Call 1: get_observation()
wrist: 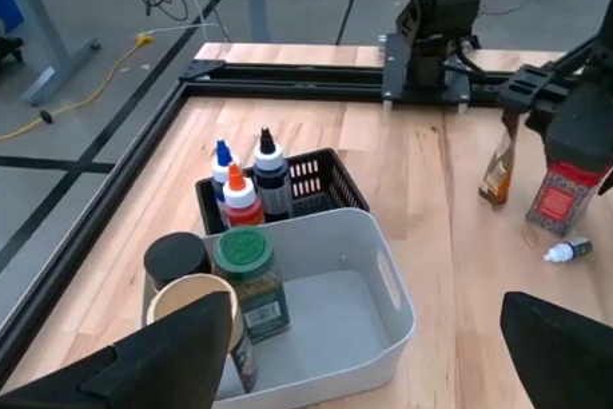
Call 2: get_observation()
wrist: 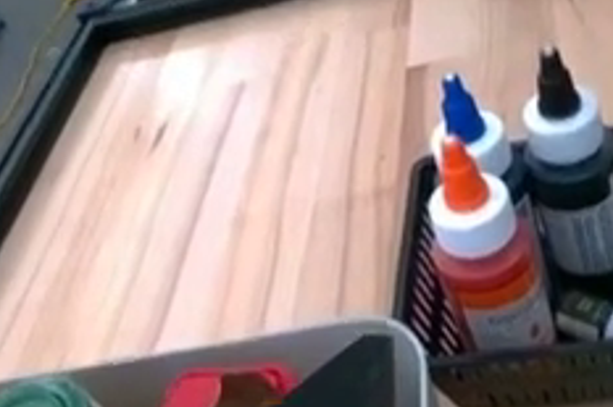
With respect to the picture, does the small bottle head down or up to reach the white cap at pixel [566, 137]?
up
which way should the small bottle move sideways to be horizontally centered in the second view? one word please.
left
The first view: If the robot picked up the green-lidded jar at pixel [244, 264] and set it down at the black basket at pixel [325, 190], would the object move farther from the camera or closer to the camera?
farther
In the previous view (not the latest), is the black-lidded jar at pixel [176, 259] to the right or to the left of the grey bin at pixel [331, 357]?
left
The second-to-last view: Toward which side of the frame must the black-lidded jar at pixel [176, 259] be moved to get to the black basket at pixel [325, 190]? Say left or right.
right
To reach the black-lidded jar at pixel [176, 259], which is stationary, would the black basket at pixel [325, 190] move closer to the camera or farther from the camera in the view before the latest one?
closer
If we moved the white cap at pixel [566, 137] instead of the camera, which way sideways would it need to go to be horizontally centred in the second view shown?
left
